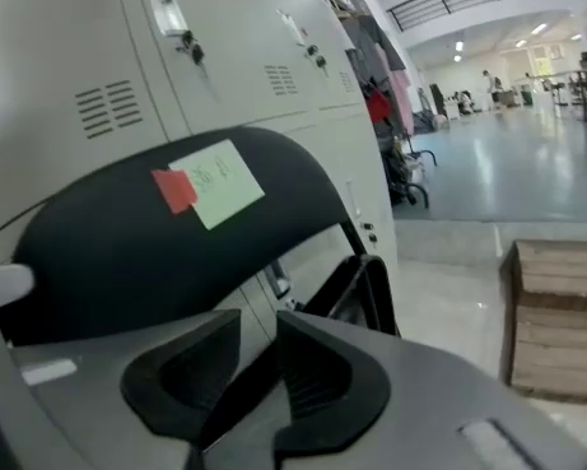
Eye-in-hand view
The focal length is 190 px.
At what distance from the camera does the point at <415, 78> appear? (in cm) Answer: 360.3
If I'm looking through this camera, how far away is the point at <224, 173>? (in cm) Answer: 18.9
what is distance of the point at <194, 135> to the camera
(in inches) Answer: 7.2
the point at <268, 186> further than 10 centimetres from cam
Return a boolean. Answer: True
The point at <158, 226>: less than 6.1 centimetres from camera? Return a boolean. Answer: False
